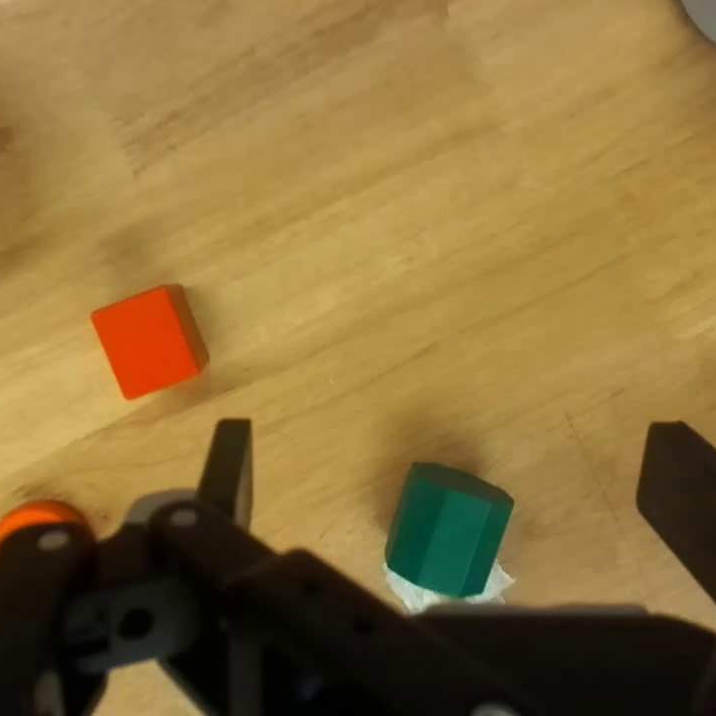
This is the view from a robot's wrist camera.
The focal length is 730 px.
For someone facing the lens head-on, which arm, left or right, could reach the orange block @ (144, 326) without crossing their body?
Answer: Right.
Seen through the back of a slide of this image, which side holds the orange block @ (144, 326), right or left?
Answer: Right.
